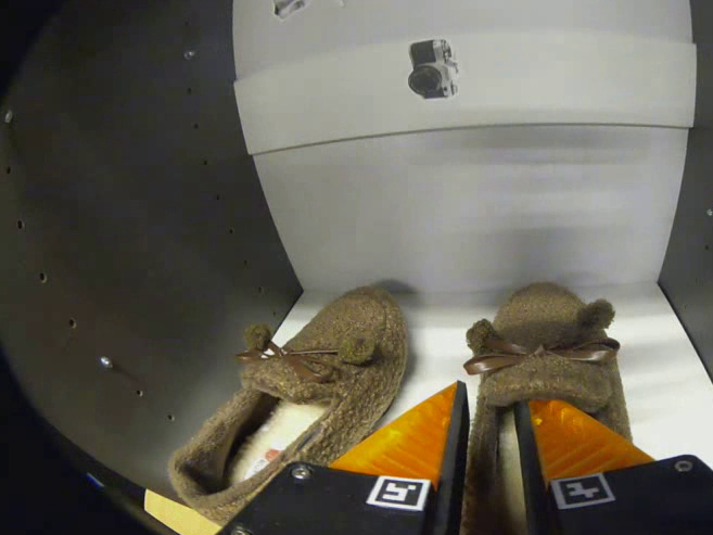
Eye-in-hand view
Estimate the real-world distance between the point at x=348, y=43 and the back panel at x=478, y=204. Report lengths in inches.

6.2 in

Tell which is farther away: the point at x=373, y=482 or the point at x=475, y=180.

the point at x=475, y=180

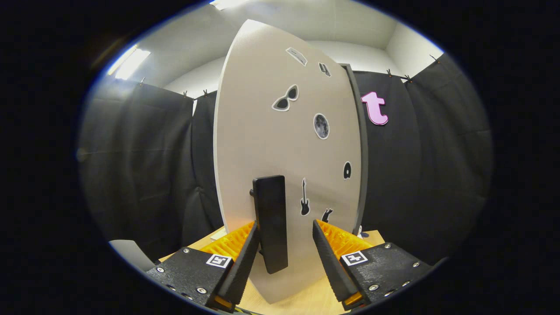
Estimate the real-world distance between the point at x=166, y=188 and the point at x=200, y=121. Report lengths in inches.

26.6 in

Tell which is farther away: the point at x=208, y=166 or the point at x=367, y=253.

the point at x=208, y=166

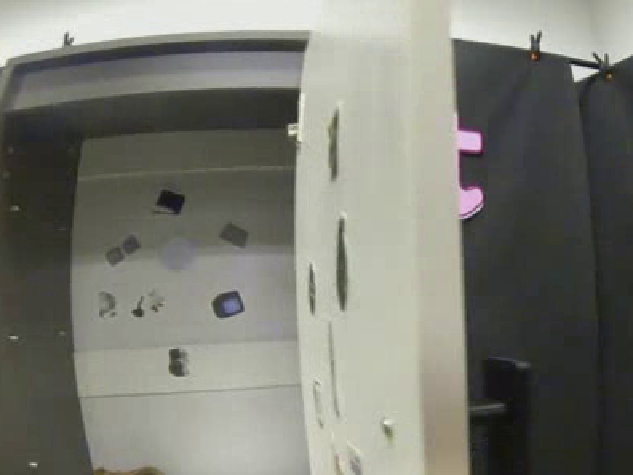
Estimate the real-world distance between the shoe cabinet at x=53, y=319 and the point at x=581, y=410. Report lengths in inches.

38.0 in

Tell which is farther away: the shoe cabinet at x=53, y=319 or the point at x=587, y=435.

the point at x=587, y=435

